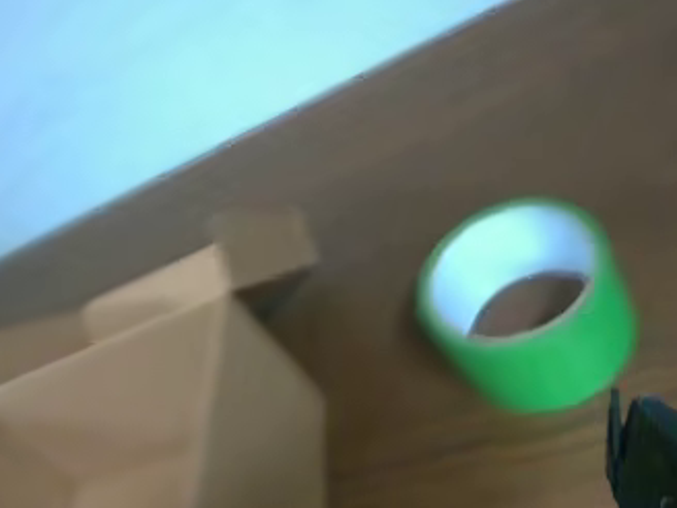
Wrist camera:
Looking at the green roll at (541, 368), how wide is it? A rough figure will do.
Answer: roughly 8 centimetres
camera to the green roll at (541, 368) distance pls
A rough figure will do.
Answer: roughly 29 centimetres
